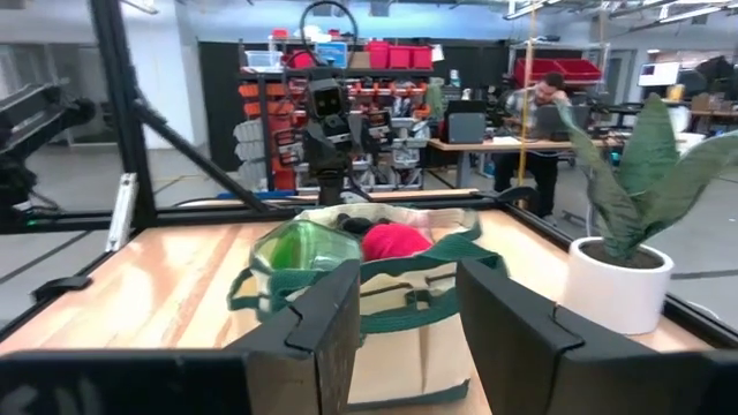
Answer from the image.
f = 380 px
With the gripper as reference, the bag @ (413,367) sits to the right.
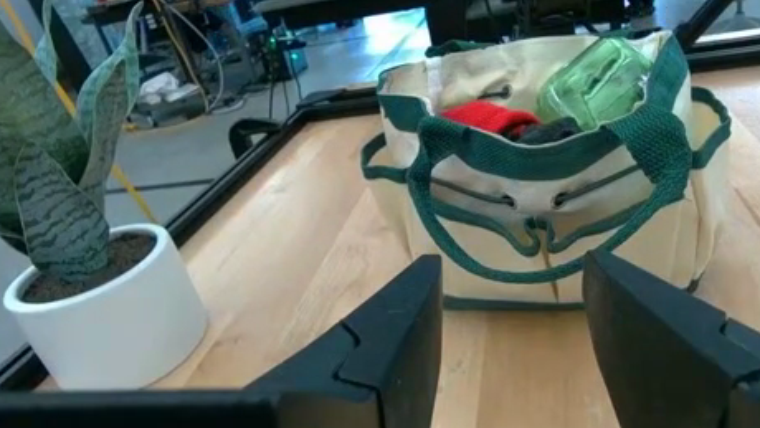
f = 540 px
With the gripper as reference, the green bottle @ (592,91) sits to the right.
